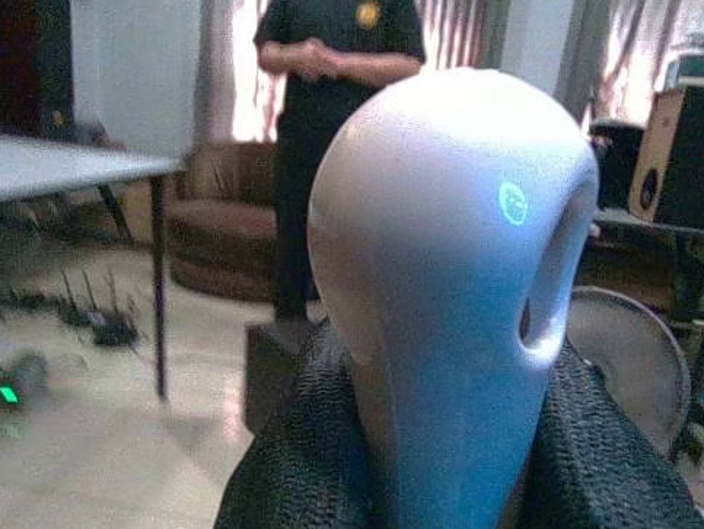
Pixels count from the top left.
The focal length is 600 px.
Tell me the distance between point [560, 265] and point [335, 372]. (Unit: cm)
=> It's about 3 centimetres.
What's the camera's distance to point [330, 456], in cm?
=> Maybe 6 centimetres.
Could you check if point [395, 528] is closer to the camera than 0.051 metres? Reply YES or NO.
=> NO.
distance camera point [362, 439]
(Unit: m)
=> I'd estimate 0.06 metres.
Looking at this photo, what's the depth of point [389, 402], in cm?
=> 6 centimetres from the camera.
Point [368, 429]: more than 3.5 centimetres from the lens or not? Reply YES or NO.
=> YES.
